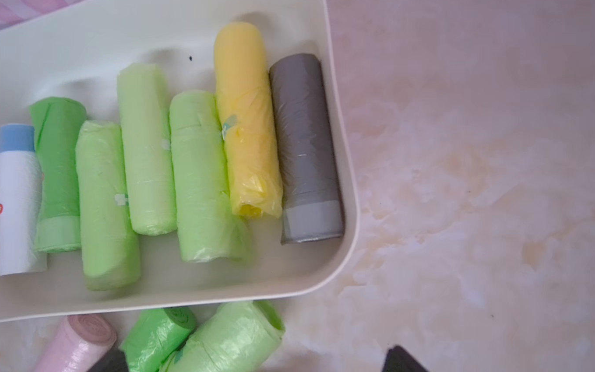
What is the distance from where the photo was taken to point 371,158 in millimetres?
281

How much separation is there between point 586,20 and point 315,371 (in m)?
0.354

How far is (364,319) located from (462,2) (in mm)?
279

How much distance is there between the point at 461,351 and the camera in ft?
0.821

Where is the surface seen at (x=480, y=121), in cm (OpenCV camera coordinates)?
(15.1, -5.0, 28.1)

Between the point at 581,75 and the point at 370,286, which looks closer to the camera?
the point at 370,286

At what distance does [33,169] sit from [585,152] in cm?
48.8

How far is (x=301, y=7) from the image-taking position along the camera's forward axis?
0.918 ft

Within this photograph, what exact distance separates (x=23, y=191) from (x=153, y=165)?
14.4cm

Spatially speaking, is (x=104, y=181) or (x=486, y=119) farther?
(x=486, y=119)

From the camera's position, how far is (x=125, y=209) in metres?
0.251

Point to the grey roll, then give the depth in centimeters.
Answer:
(307, 147), 24.4 centimeters

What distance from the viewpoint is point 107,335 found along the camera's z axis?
25.1 centimetres

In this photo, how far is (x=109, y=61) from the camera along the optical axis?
30.1cm

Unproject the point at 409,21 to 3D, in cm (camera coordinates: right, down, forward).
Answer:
(10.0, -14.2, 30.2)

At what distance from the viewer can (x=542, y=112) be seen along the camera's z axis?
0.280 metres

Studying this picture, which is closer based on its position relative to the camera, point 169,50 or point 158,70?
point 158,70

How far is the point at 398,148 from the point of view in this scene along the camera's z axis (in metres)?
0.281
